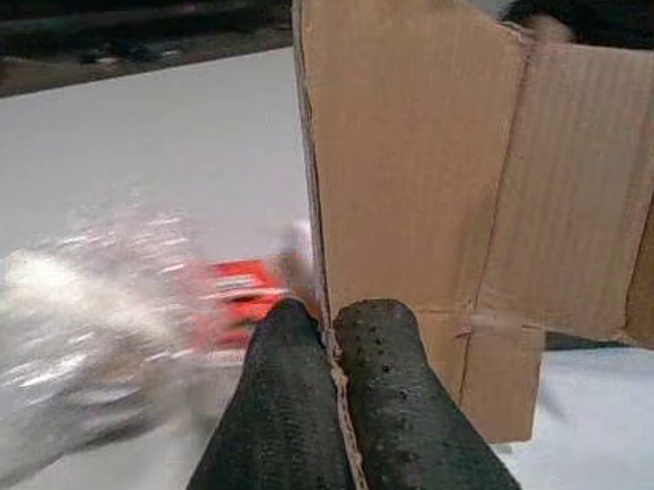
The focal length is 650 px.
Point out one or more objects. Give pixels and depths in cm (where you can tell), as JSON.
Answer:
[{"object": "small red packet", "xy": [244, 291], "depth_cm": 33.2}, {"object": "crumpled clear plastic wrap", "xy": [13, 349]}]

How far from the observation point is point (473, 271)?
0.212m

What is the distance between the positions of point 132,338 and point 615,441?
0.667 ft

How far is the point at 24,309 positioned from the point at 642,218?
0.221m

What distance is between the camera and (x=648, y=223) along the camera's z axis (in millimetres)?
202

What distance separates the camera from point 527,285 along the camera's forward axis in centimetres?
21.5

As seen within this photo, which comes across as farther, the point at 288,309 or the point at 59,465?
the point at 59,465

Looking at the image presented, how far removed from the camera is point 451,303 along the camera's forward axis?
211 mm

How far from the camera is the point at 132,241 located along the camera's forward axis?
0.289 meters

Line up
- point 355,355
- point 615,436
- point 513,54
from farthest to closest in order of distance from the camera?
point 615,436 > point 513,54 > point 355,355

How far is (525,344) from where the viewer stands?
0.715 feet

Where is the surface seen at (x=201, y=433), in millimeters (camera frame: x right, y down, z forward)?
(-50, 75, 248)

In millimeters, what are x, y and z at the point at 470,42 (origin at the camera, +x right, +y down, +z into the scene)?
(40, -57, 190)

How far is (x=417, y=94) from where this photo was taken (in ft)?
0.579

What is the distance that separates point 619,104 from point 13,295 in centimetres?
23.0

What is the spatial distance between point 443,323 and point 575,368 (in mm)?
141

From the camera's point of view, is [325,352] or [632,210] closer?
[325,352]

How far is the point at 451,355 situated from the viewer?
212 mm
